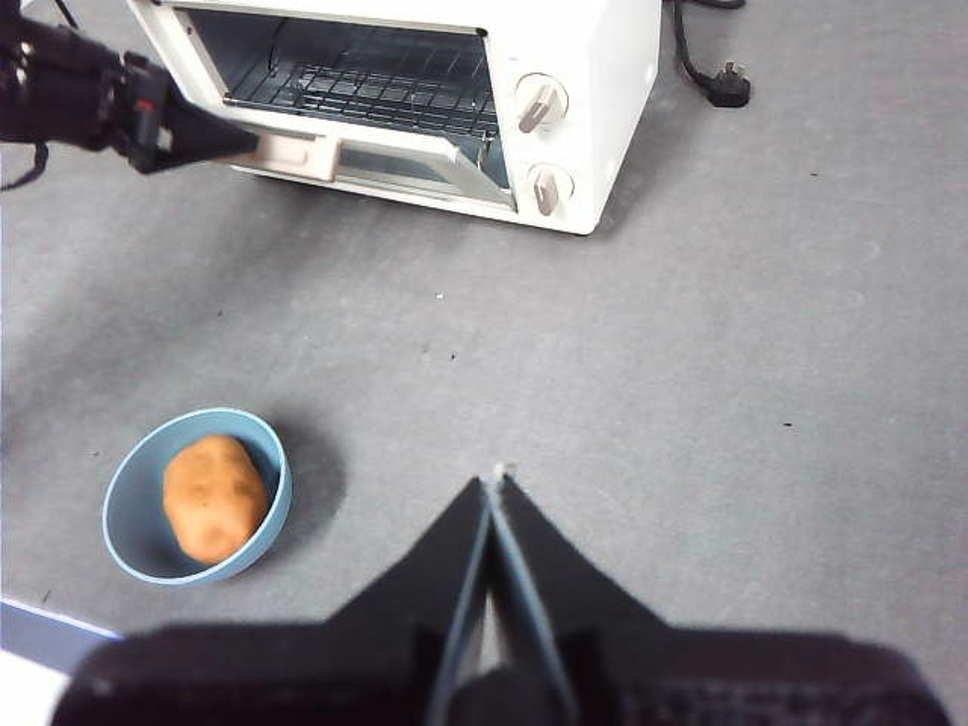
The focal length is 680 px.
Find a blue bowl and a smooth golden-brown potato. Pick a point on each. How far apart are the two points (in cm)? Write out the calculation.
Blue bowl: at (139, 537), depth: about 45.9 cm
Smooth golden-brown potato: at (217, 502), depth: about 44.0 cm
Offset across the image: about 6.5 cm
Depth offset = 45.9 - 44.0 = 1.9 cm
Total distance = sqrt(offset across the image^2 + depth offset^2) = sqrt(6.5^2 + 1.9^2) = 6.8 cm
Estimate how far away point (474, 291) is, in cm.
57.5
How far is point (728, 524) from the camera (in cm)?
44.5
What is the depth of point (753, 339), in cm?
51.4
